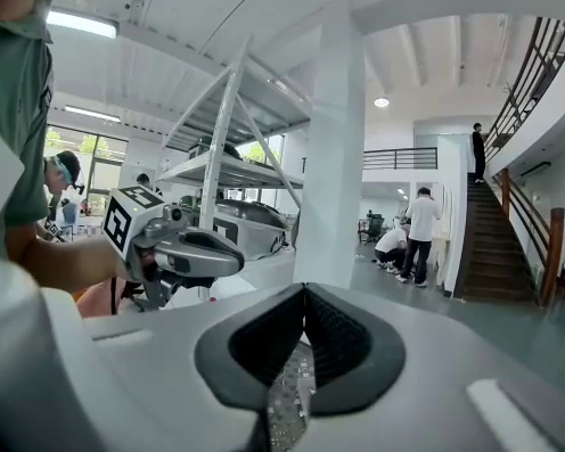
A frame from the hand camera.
Question: Need depth of point <328, 269> from the camera.
1. 3373 mm
2. 767 mm
3. 1608 mm
Answer: 2

Question: Depth reading at point <419, 141>?
1. 4195 mm
2. 6843 mm
Answer: 1

Question: How far away from the viewer does point <235, 125> sit?
1. 1189 mm
2. 694 mm
3. 2037 mm
4. 3491 mm
Answer: 1

Question: Tell me the distance from the viewpoint to point <466, 173>.
1. 197 mm
2. 723 mm
3. 377 mm
4. 1387 mm
Answer: 4

Question: How far does point <450, 253> lie from the point of view of this shot?
1. 1654 mm
2. 2915 mm
3. 938 mm
Answer: 1

